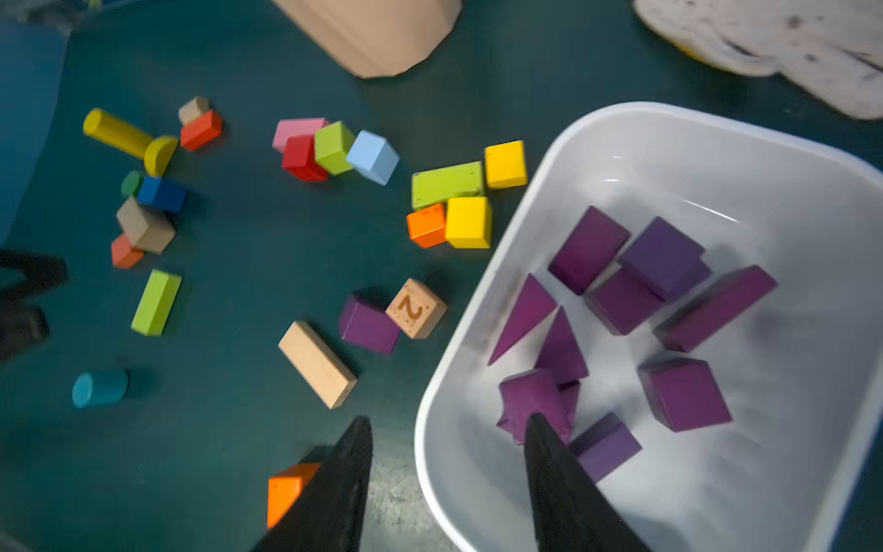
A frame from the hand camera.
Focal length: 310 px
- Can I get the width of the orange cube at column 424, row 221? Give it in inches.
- approximately 1.2 in
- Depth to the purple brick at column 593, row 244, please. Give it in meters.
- approximately 0.200 m
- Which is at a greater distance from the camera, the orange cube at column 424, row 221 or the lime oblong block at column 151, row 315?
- the lime oblong block
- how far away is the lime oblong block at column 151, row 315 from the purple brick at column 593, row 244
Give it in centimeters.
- approximately 43.2 cm
